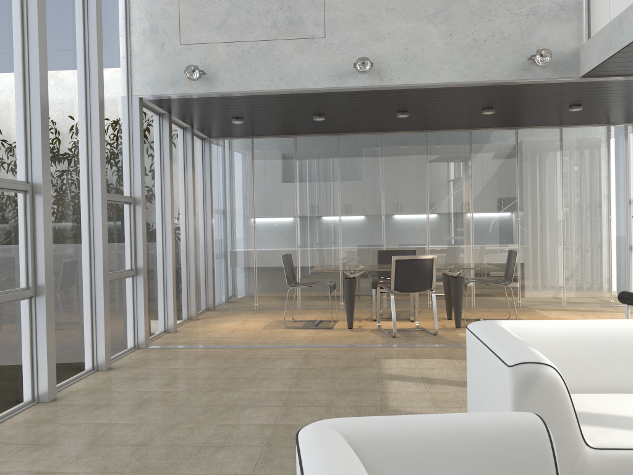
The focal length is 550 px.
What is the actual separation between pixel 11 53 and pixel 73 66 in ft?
2.86

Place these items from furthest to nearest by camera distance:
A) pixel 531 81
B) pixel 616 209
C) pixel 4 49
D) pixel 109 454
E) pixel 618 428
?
pixel 616 209
pixel 531 81
pixel 4 49
pixel 109 454
pixel 618 428

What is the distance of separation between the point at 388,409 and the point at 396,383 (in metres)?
0.64

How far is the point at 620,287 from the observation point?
8109mm

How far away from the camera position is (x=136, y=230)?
5.85m

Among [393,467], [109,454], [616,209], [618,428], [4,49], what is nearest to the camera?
[393,467]

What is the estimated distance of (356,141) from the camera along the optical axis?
8396 millimetres

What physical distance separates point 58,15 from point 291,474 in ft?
13.1

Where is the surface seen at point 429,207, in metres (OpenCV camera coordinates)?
(1.71, -0.45, 8.30)

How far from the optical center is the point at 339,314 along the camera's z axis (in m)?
7.95

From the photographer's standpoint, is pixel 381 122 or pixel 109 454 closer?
pixel 109 454

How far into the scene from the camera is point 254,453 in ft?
9.96

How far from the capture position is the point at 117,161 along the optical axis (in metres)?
5.55

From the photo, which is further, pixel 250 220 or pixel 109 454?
pixel 250 220

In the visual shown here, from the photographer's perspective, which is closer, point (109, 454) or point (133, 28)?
point (109, 454)

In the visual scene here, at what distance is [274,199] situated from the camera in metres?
8.51

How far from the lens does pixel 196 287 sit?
304 inches

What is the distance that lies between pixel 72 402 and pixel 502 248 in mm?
6313

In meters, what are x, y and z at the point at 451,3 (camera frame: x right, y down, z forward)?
(1.37, -2.37, 5.56)

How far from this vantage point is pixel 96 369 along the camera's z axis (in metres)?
4.95

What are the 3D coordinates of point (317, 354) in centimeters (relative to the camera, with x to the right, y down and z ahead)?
(1, 116, 541)

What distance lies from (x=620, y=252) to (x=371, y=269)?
4.10 meters

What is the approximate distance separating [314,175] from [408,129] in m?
1.58
